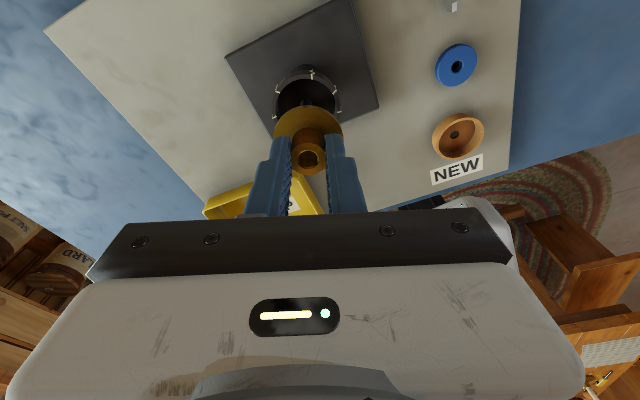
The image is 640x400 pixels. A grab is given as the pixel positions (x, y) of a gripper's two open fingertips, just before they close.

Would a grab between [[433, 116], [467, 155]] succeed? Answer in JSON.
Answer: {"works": true}

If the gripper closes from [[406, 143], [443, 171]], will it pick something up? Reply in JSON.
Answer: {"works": false, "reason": "misses"}

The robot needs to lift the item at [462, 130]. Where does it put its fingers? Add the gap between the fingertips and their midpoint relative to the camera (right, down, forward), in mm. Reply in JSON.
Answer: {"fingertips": [[429, 156], [483, 110]], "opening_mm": 77, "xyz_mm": [169, -82, 319]}

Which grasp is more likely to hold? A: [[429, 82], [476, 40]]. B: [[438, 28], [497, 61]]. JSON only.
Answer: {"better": "A", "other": "slips"}

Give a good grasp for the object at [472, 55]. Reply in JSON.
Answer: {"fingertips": [[434, 93], [475, 32]]}

